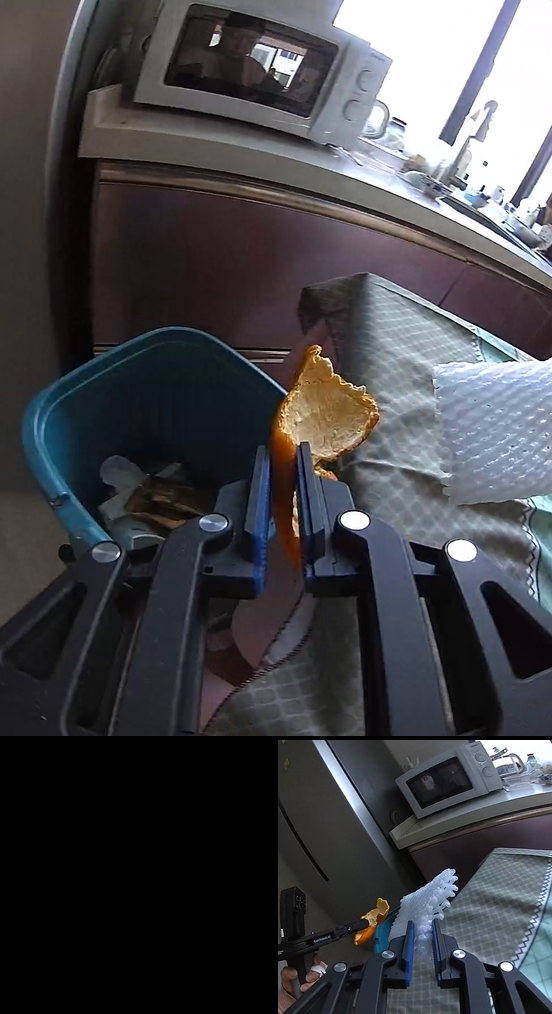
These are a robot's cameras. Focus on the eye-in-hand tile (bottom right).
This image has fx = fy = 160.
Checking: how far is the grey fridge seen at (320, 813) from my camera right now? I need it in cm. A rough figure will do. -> 53
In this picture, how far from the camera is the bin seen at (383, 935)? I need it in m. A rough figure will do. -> 0.42
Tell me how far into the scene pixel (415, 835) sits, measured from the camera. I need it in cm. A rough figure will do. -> 56
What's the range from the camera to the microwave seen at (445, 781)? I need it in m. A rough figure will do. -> 0.56
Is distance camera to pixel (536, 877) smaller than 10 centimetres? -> nope
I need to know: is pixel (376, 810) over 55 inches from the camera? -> nope
